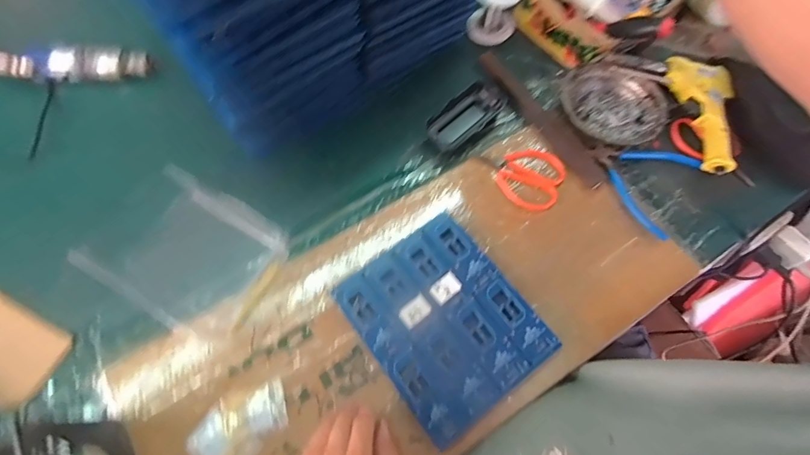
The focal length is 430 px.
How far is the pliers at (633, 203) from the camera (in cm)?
53.2
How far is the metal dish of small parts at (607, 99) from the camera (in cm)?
54.4
